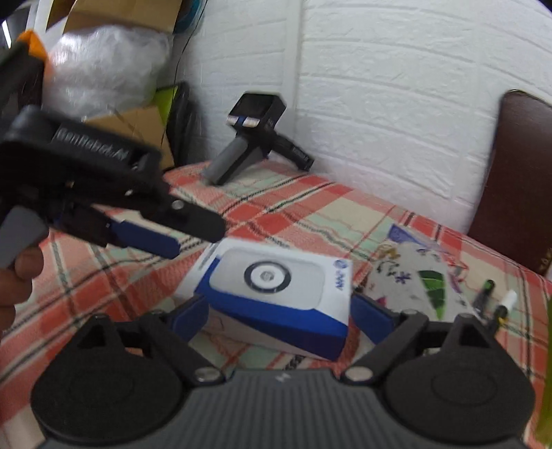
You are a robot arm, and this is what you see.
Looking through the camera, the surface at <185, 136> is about 59.3 cm away.
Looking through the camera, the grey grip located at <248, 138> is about 39.1 cm away.
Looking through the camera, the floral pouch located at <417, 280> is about 15.9 cm away.
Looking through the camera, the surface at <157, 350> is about 6.6 cm away.
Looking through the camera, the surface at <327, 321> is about 14.6 cm away.
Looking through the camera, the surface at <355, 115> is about 39.3 cm away.
